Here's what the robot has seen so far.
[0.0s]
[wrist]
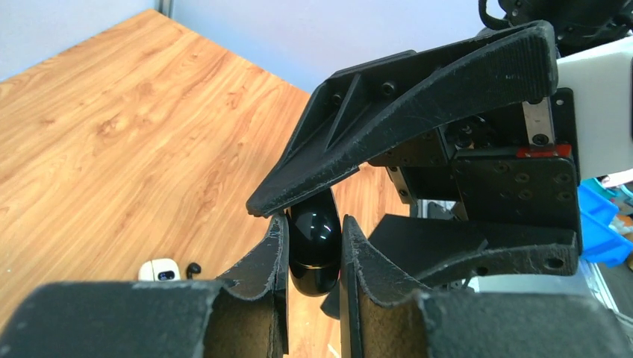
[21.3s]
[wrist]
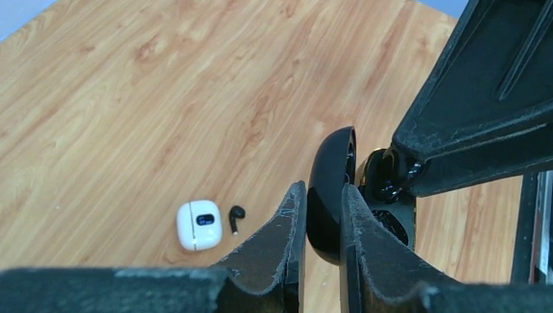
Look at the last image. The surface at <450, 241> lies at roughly 496 mm from the camera.
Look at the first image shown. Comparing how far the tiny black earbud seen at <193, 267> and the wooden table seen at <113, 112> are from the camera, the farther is the wooden table.
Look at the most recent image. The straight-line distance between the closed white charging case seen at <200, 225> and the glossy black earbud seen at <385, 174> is 326 mm.
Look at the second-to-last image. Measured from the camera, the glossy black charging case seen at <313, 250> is 125 mm away.
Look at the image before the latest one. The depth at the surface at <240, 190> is 533 mm.
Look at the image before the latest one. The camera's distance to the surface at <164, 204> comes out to 462 mm.
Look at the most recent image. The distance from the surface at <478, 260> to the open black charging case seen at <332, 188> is 433 mm.
